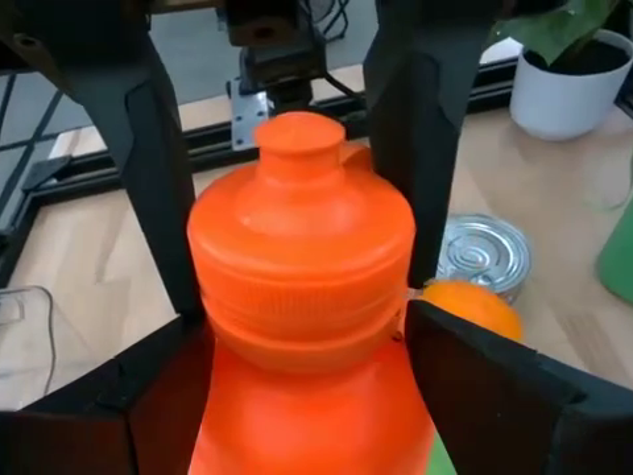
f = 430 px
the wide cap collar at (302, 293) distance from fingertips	3.8cm
